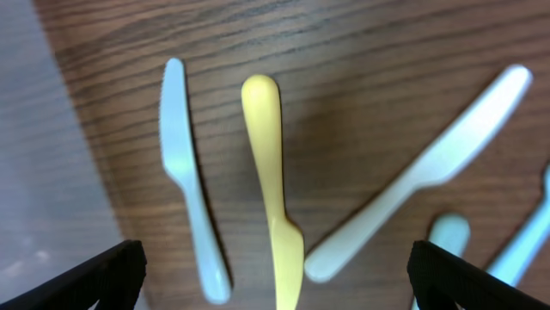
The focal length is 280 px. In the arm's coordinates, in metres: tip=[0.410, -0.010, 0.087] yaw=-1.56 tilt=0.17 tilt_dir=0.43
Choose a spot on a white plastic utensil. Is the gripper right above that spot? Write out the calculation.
White plastic utensil: pixel (462, 140)
Going straight down, the gripper lands at: (282, 168)
Gap right in the image ≈ 0.108 m
Gap up in the image ≈ 0.022 m
Image right, in the arm's axes = (cos(yaw), sin(yaw)) = (cos(-1.56), sin(-1.56)) = (0.011, -1.000)
Image up, in the arm's axes = (-sin(yaw), cos(yaw)) = (1.000, 0.011)
Move = gap right · image right + gap up · image up = 0.108 · (0.011, -1.000) + 0.022 · (1.000, 0.011) = (0.023, -0.108) m
Goal = tip + move = (0.410, -0.010) + (0.023, -0.108) = (0.433, -0.118) m
Distance to move = √(0.023² + (-0.108)²) = 0.110 m
Lined up (within 0.02 m)? 0.110 ≥ 0.02, so no
